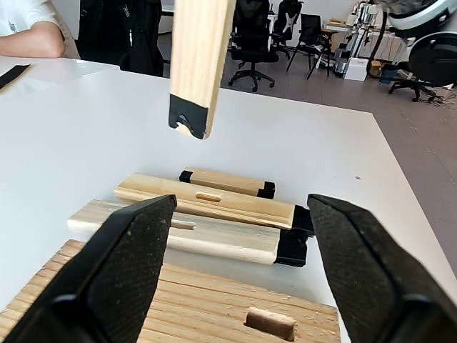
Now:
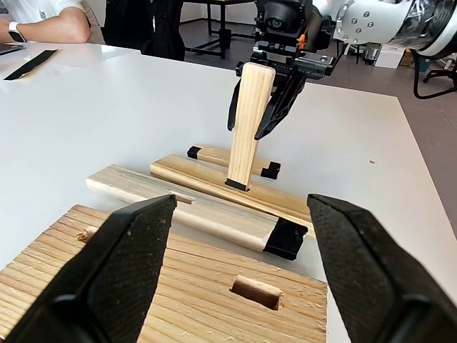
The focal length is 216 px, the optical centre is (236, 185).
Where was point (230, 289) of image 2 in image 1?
[244, 323]
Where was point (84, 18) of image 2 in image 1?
[58, 32]
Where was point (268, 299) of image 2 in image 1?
[282, 329]
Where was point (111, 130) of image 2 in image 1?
[97, 152]
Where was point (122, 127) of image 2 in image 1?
[108, 149]
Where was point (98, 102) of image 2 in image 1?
[80, 122]
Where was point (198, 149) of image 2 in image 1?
[191, 173]
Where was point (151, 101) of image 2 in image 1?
[136, 120]
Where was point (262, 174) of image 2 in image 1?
[259, 194]
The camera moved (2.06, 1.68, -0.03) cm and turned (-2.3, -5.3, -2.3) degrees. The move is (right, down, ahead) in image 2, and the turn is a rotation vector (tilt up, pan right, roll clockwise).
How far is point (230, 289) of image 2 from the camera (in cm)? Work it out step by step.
Same point in image 1: (244, 323)
Lens distortion: small
With the camera's turn undone = (244, 323) rotated by (2.3, 5.3, 2.3) degrees = (258, 313)
Parallax in x = 258 - 230 = 28 px
Pixels from centre = 258 - 236 = 22 px
Depth = (focal length * move right - pixels from centre * move ahead) / parallax = (216 * 2.06 - 22 * (-0.03)) / 28 = (444.96 - (-0.66)) / 28 = 445.62 / 28 = 15.9 cm
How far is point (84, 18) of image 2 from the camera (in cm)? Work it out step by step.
Same point in image 1: (58, 32)
Lens distortion: small
With the camera's turn undone = (58, 32) rotated by (2.3, 5.3, 2.3) degrees = (91, 23)
Parallax in x = 91 - 84 = 7 px, too small to triangulate
Depth ≈ 73.5 cm
